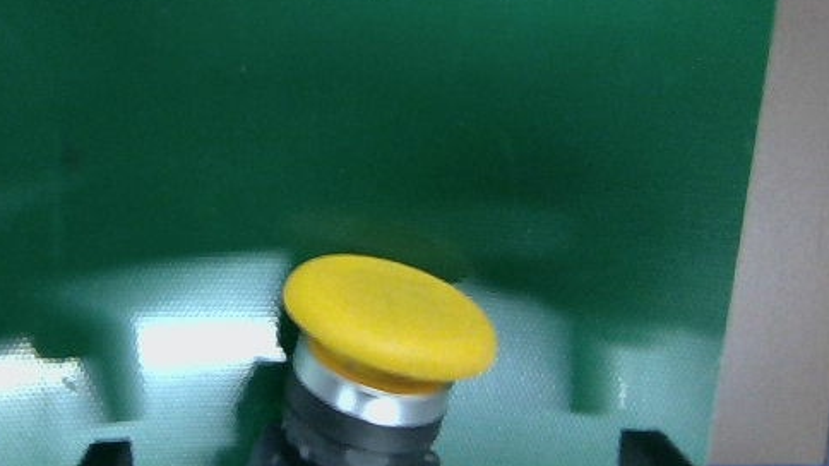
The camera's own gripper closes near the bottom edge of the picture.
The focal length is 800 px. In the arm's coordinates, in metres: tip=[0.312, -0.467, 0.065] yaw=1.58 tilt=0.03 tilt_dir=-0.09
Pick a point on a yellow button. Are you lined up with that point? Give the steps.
Yellow button: pixel (382, 316)
Spot straight below the gripper: (370, 453)
Gap right in the picture ≈ 0.001 m
Gap up in the picture ≈ 0.035 m
Picture right, in the arm's axes = (cos(yaw), sin(yaw)) = (cos(1.58), sin(1.58)) = (-0.009, 1.000)
Picture up, in the arm's axes = (-sin(yaw), cos(yaw)) = (-1.000, -0.009)
Move = gap right · picture right + gap up · picture up = 0.001 · (-0.009, 1.000) + 0.035 · (-1.000, -0.009) = (-0.035, 0.001) m
Target = tip + move = (0.312, -0.467) + (-0.035, 0.001) = (0.277, -0.466) m
Length of the move = √((-0.035)² + 0.001²) = 0.035 m
Lined up (within 0.02 m)? 0.035 ≥ 0.02, so no
